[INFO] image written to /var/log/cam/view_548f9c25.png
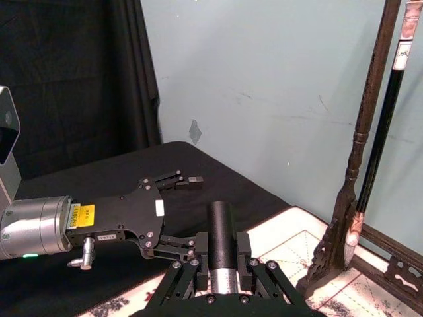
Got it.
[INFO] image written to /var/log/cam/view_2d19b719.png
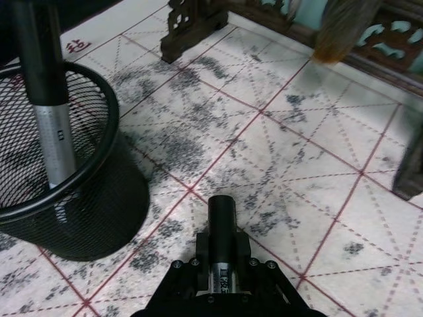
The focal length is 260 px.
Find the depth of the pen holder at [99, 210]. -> ~0.136 m
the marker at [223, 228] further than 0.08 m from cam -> yes
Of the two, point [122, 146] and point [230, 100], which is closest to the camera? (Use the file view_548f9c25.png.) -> point [230, 100]
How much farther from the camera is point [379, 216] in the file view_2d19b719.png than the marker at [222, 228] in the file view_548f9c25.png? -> 0.033 m
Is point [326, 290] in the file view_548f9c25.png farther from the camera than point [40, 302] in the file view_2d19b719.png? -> yes
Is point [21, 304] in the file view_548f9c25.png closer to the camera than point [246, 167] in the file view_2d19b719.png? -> no
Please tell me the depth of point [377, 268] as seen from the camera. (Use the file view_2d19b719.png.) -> ~0.174 m
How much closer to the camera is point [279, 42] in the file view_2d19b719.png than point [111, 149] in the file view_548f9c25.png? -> 0.759 m
